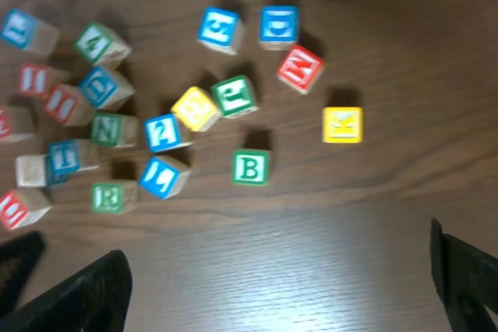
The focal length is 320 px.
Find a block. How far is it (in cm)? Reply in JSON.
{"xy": [165, 175], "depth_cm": 29.3}
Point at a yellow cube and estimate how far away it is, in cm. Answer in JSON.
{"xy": [343, 118], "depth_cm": 27.0}
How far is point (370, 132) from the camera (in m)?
0.298
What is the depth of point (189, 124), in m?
0.288
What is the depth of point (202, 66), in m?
0.315
